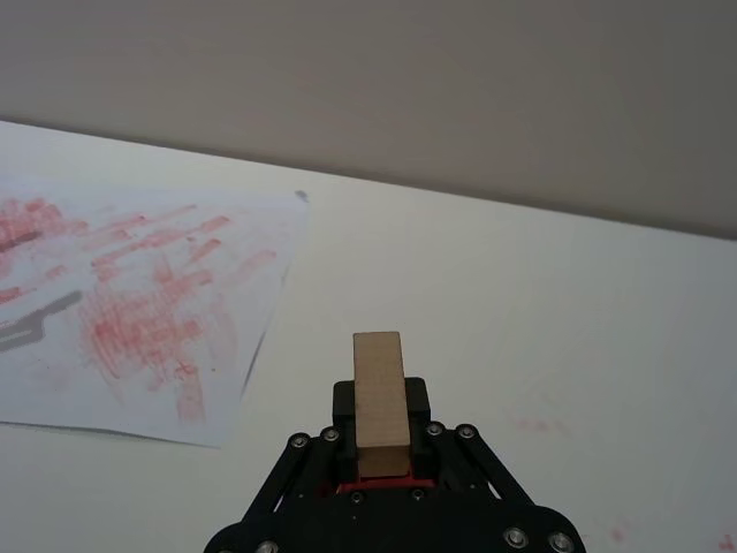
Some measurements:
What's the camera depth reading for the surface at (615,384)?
23.7 cm
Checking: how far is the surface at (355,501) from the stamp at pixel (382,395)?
4.7 cm
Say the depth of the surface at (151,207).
33.6 cm
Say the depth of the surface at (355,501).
11.0 cm
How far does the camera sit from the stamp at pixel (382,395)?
15.4 cm
